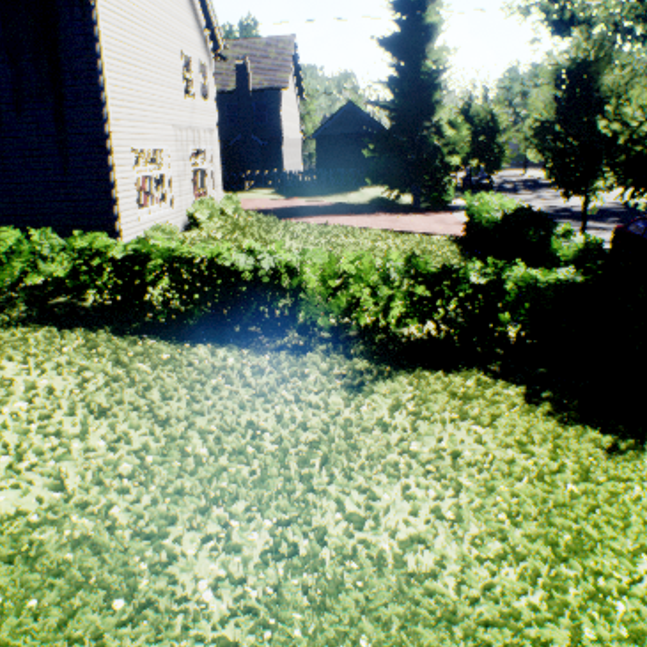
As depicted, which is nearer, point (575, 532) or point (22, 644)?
point (22, 644)

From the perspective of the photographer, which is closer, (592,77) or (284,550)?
(284,550)

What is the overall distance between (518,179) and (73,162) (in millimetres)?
51948

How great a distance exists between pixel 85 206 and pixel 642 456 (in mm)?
13015

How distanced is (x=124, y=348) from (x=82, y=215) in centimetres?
675

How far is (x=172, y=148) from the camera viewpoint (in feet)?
58.5

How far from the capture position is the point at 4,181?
1415 cm

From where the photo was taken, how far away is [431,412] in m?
7.97

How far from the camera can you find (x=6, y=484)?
18.5 feet

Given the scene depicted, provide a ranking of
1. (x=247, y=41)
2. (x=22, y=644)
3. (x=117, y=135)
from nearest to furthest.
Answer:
(x=22, y=644) < (x=117, y=135) < (x=247, y=41)

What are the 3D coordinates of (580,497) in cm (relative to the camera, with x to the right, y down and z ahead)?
(270, 179, 637)

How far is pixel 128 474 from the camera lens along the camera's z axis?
586 centimetres

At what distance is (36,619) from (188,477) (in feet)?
6.36

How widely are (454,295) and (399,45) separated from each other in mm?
26270

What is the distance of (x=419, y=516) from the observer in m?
5.81

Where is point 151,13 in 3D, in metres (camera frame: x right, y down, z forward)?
(-5.16, -9.32, 15.85)

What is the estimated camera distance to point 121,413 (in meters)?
7.14

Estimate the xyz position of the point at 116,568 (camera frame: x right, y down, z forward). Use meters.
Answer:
(-1.69, 1.95, 4.74)

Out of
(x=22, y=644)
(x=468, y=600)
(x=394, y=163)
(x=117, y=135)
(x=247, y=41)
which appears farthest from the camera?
(x=247, y=41)

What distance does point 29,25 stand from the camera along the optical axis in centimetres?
1288

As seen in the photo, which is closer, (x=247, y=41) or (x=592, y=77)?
(x=592, y=77)

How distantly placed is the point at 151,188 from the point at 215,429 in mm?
20401

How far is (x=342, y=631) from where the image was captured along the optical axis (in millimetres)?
4390
